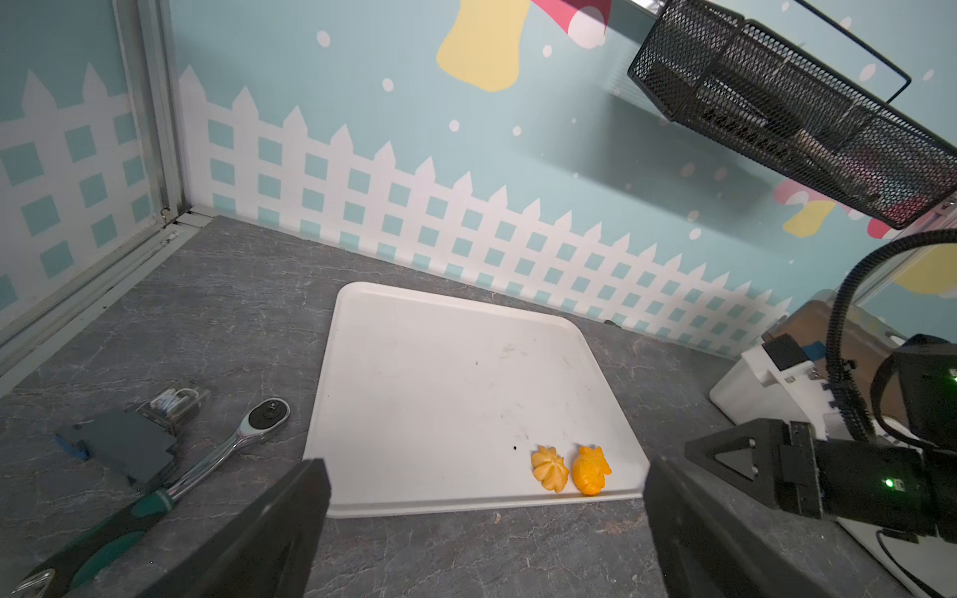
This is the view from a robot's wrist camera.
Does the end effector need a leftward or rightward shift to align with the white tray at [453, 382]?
left
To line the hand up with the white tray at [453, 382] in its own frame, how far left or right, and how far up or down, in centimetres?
left 3.4 centimetres; down 18.4 centimetres
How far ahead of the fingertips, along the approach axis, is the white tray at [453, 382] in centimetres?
roughly 24.7 centimetres
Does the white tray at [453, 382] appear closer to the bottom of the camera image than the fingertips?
no
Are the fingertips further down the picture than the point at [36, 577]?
no
